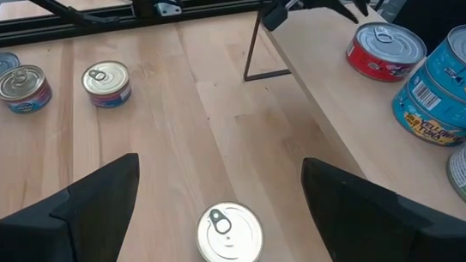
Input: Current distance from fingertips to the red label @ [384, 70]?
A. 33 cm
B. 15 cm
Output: A.
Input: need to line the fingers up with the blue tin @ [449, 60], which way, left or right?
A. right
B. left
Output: A.
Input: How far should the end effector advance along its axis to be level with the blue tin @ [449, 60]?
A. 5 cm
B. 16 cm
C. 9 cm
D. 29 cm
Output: B.
